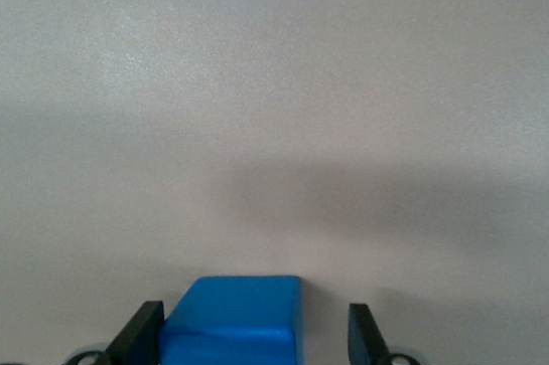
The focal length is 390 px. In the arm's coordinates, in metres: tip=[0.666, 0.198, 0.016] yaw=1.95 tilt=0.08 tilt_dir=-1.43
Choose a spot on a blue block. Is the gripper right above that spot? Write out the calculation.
Blue block: at (233, 343)
Going straight down, the gripper lands at: (259, 319)
Offset right in the picture ≈ -0.005 m
Offset up in the picture ≈ 0.005 m (as if seen from straight overhead; perspective puts the point's pixel below the landing spot)
Picture right, in the arm's axes = (cos(yaw), sin(yaw)) = (cos(1.95), sin(1.95)) = (-0.370, 0.929)
Picture up, in the arm's axes = (-sin(yaw), cos(yaw)) = (-0.929, -0.370)
Move = offset right * picture right + offset up * picture up = -0.005 * (-0.370, 0.929) + 0.005 * (-0.929, -0.370) = (-0.003, -0.006) m
Goal = tip + move = (0.666, 0.198) + (-0.003, -0.006) = (0.663, 0.192) m
Length of the move = sqrt((-0.003)^2 + (-0.006)^2) = 0.007 m
Lined up (within 0.02 m)? 0.007 < 0.02, so yes
